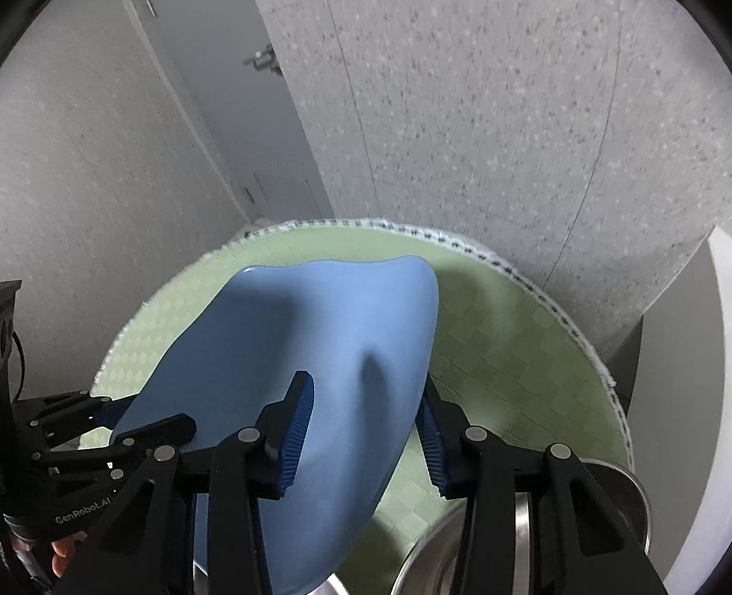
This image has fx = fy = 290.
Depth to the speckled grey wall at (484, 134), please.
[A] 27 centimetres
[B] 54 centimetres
B
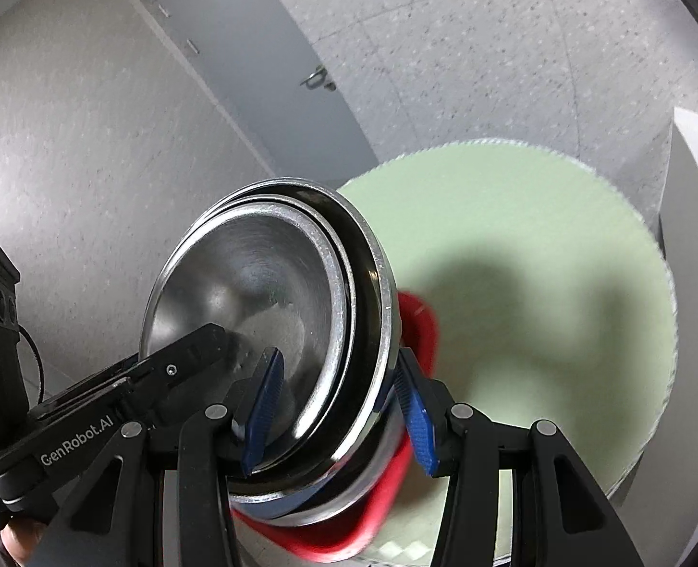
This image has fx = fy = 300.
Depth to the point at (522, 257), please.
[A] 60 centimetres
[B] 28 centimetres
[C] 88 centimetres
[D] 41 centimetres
B
